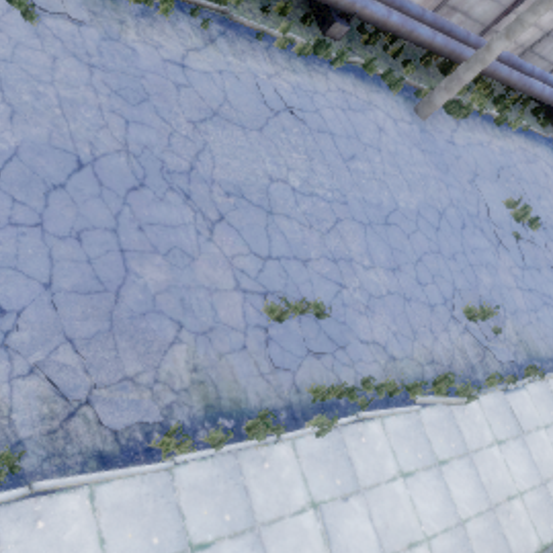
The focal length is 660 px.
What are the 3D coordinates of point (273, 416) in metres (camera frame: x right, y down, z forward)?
(0.01, 1.91, 9.11)

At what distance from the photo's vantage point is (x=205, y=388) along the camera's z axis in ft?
30.0

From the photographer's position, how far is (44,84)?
33.3ft

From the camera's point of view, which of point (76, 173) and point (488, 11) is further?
point (488, 11)

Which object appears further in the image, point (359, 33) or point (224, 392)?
point (359, 33)

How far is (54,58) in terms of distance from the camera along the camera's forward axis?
10542mm

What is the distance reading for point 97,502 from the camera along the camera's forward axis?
298 inches

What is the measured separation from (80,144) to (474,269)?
9.47m

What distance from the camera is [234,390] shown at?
9408 mm

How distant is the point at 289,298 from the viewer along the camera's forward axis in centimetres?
1092

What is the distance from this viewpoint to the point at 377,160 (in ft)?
49.5

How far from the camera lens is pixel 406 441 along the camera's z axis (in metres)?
11.0

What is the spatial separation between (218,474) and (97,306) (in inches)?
104

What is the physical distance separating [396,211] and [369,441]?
5845 millimetres

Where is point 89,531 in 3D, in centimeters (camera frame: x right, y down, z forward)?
(-195, 271, 737)

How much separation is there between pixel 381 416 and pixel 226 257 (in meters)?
3.70

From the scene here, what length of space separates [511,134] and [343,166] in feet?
34.1

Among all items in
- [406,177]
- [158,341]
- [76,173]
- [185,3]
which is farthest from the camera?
[406,177]

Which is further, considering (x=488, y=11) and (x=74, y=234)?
(x=488, y=11)

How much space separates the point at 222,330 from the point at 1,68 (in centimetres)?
489

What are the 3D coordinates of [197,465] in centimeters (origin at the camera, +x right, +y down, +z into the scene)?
(-94, 237, 849)

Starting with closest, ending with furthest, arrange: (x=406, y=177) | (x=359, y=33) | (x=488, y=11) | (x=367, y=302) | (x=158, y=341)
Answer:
1. (x=158, y=341)
2. (x=367, y=302)
3. (x=406, y=177)
4. (x=359, y=33)
5. (x=488, y=11)

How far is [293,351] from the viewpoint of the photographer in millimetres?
10385
